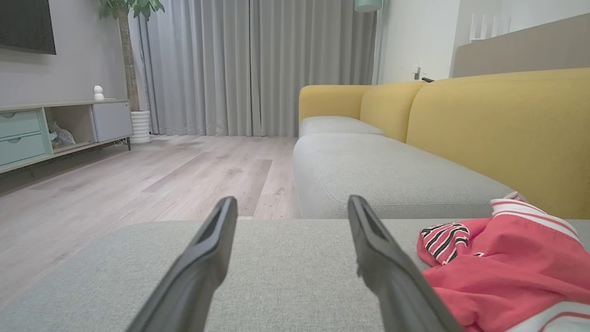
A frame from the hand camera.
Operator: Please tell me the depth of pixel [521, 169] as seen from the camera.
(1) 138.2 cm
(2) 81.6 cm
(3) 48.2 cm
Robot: 2
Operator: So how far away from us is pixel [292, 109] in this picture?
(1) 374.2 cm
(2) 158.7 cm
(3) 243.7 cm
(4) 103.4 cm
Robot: 1
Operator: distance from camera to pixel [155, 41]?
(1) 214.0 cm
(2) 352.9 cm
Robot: 2
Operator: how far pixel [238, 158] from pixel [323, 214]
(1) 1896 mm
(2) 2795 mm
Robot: 1
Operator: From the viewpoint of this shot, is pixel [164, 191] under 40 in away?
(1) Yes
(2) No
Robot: 2
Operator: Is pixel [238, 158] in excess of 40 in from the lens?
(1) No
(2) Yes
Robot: 2
